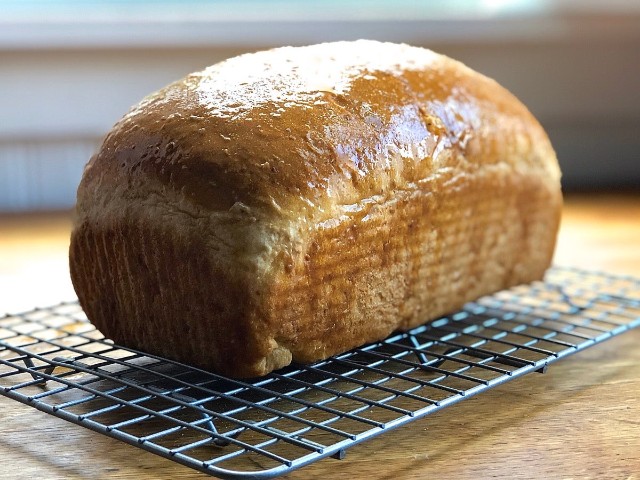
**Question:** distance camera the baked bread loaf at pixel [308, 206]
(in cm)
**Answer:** 46.2 centimetres.

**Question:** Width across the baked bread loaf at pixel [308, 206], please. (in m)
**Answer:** 0.125 metres.

